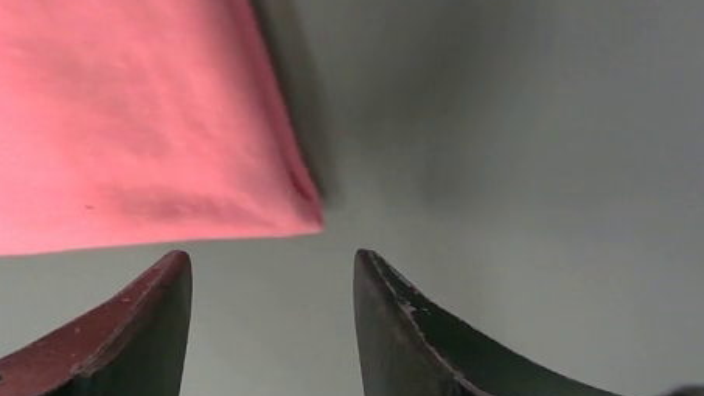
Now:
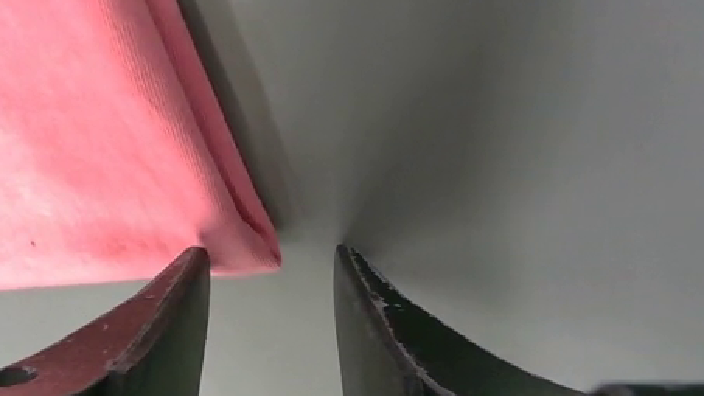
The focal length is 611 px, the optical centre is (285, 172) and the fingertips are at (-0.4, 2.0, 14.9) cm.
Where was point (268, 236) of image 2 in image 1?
[314, 202]
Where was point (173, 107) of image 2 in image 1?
[240, 82]
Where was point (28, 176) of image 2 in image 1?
[93, 143]
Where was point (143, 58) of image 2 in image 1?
[217, 36]
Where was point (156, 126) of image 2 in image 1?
[224, 98]
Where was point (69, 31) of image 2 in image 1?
[150, 10]
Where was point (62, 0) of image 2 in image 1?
out of view
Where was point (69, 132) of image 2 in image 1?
[138, 103]
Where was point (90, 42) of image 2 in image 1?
[170, 20]
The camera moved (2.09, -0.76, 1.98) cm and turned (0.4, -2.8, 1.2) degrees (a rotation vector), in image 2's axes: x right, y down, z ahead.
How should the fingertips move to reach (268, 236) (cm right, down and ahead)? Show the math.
Same point in image 1: (314, 202)
Lens distortion: small
Without the rotation = (314, 202) rotated by (-0.4, 2.8, -1.2) degrees = (345, 205)
Parallax in x = 345 − 268 = 77 px
Pixels from centre = 345 − 285 = 60 px
Depth = (focal length × move right − pixels from centre × move ahead) ÷ parallax = (611 × 2.09 − 60 × 1.98) ÷ 77 = (1276.99 − 118.8) ÷ 77 = 1158.19 ÷ 77 = 15.0 cm
Right of the camera = (x − centre x) × depth ÷ focal length = (268 − 285) × 15.0 ÷ 611 = -0.4 cm
Down from the camera = (y − centre y) × depth ÷ focal length = (236 − 172) × 15.0 ÷ 611 = 1.6 cm
Offset = (right, down, depth) − fingertips = (-0.4, 1.6, 15.0) − (-0.4, 2.0, 14.9) = (0.0, -0.4, 0.1) cm
Between the fingers? yes
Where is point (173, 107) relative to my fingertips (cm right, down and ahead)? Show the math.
Same point in image 1: (240, 82)
Lens distortion: small
Without the rotation = (240, 82) rotated by (-0.4, 2.8, -1.2) degrees = (268, 87)
Parallax in x = 268 − 173 = 95 px
Pixels from centre = 268 − 285 = -17 px
Depth = (focal length × move right − pixels from centre × move ahead) ÷ parallax = (611 × 2.09 − (-17) × 1.98) ÷ 95 = (1276.99 − (-33.66)) ÷ 95 = 1310.65 ÷ 95 = 13.8 cm
Right of the camera = (x − centre x) × depth ÷ focal length = (173 − 285) × 13.8 ÷ 611 = -2.5 cm
Down from the camera = (y − centre y) × depth ÷ focal length = (107 − 172) × 13.8 ÷ 611 = -1.5 cm
Offset = (right, down, depth) − fingertips = (-2.5, -1.5, 13.8) − (-0.4, 2.0, 14.9) = (-2.1, -3.5, -1.1) cm
Between the fingers? no
